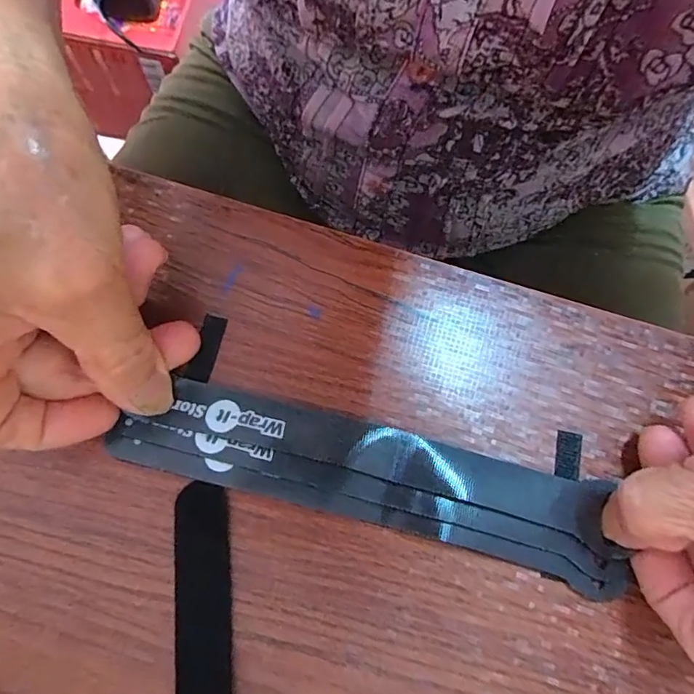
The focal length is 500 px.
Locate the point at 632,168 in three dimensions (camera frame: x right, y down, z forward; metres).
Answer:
(0.181, -0.113, 0.314)

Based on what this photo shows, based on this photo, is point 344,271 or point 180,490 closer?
point 180,490

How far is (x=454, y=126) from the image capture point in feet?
0.827

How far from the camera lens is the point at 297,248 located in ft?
0.713

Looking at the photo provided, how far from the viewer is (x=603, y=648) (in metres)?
0.177

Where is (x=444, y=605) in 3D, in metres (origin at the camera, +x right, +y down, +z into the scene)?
(0.035, 0.093, 0.179)

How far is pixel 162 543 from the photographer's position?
0.592 ft

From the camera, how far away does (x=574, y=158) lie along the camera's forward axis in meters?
0.275

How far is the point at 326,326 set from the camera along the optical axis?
207 millimetres

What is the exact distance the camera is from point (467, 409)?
0.200 metres

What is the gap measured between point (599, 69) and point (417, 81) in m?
0.086

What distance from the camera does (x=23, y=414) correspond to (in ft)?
0.534

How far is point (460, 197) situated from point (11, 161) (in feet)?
0.755

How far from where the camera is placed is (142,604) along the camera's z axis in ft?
0.572

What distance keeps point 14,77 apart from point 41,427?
108mm

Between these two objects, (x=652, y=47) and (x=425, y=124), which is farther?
(x=425, y=124)

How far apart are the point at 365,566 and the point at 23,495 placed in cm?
13.0

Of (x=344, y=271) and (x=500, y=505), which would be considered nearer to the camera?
(x=500, y=505)

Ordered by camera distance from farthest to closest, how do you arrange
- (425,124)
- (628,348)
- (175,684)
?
(425,124) → (628,348) → (175,684)

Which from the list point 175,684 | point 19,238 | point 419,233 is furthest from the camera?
point 419,233

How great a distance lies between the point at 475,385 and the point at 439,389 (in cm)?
1.5

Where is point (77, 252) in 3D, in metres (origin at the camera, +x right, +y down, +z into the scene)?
(-0.077, -0.027, 0.142)

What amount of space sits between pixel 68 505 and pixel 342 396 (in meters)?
0.110
